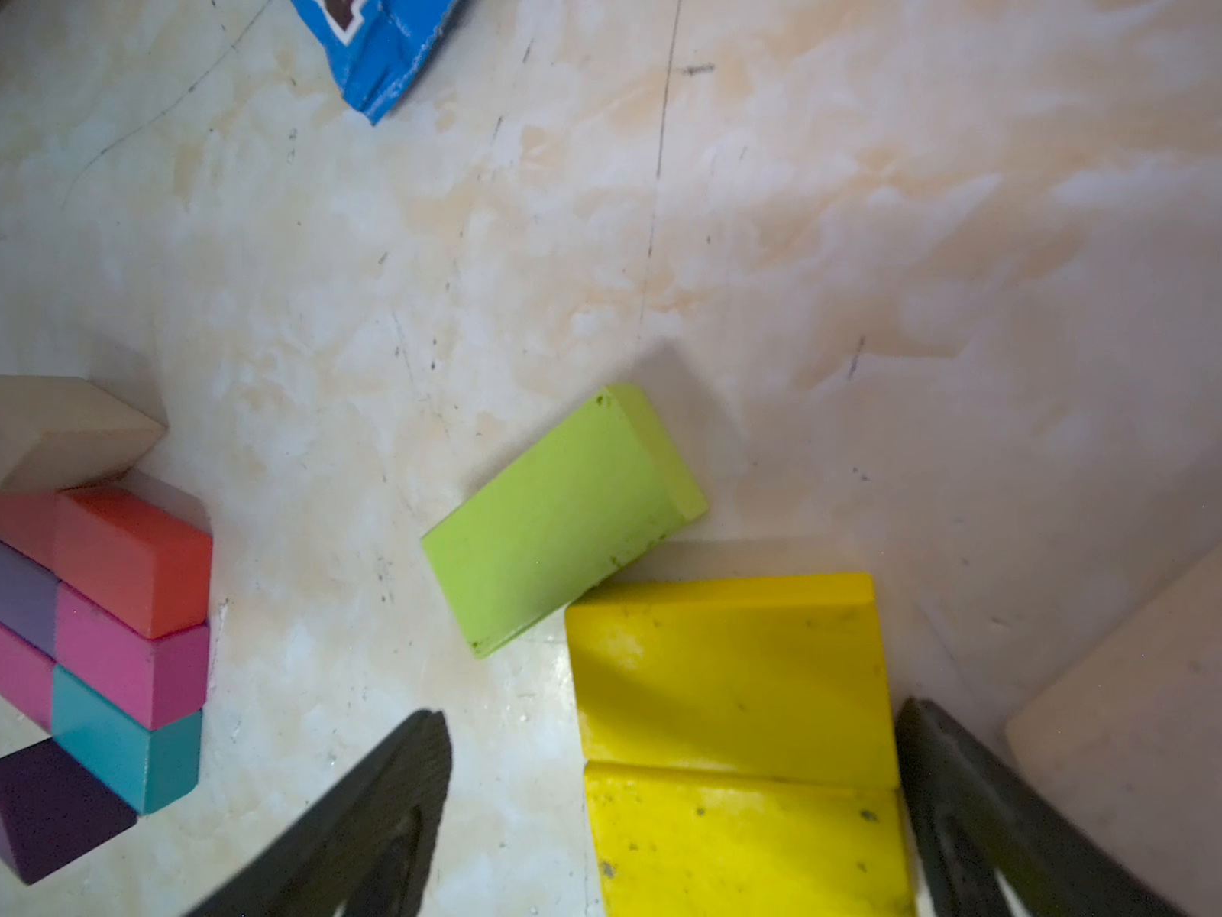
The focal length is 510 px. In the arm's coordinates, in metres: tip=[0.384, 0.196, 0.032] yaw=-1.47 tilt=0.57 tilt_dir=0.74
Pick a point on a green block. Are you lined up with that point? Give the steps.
Green block: at (594, 494)
Where the gripper would land: (677, 730)
Error right in the image ≈ -0.019 m
Error up in the image ≈ 0.040 m
Image right, in the arm's axes = (cos(yaw), sin(yaw)) = (cos(-1.47), sin(-1.47)) = (0.101, -0.995)
Image up, in the arm's axes = (-sin(yaw), cos(yaw)) = (0.995, 0.101)
Move = error right · image right + error up · image up = -0.019 · (0.101, -0.995) + 0.040 · (0.995, 0.101) = (0.038, 0.023) m
New position = tip + move = (0.384, 0.196) + (0.038, 0.023) = (0.422, 0.219) m
Distance to move = √(0.038² + 0.023²) = 0.044 m
Lined up (within 0.02 m)? 0.044 ≥ 0.02, so no
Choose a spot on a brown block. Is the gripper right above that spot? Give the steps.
Brown block: at (59, 434)
Where the gripper would land: (677, 730)
Error right in the image ≈ -0.196 m
Error up in the image ≈ 0.051 m
Image right, in the arm's axes = (cos(yaw), sin(yaw)) = (cos(-1.47), sin(-1.47)) = (0.101, -0.995)
Image up, in the arm's axes = (-sin(yaw), cos(yaw)) = (0.995, 0.101)
Move = error right · image right + error up · image up = -0.196 · (0.101, -0.995) + 0.051 · (0.995, 0.101) = (0.031, 0.200) m
New position = tip + move = (0.384, 0.196) + (0.031, 0.200) = (0.415, 0.396) m
Distance to move = √(0.031² + 0.200²) = 0.202 m
Lined up (within 0.02 m)? 0.202 ≥ 0.02, so no
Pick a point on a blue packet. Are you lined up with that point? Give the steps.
Blue packet: at (380, 36)
Where the gripper would land: (677, 730)
Error right in the image ≈ -0.075 m
Error up in the image ≈ 0.138 m
Image right, in the arm's axes = (cos(yaw), sin(yaw)) = (cos(-1.47), sin(-1.47)) = (0.101, -0.995)
Image up, in the arm's axes = (-sin(yaw), cos(yaw)) = (0.995, 0.101)
Move = error right · image right + error up · image up = -0.075 · (0.101, -0.995) + 0.138 · (0.995, 0.101) = (0.130, 0.089) m
New position = tip + move = (0.384, 0.196) + (0.130, 0.089) = (0.514, 0.285) m
Distance to move = √(0.130² + 0.089²) = 0.158 m
Lined up (within 0.02 m)? 0.158 ≥ 0.02, so no
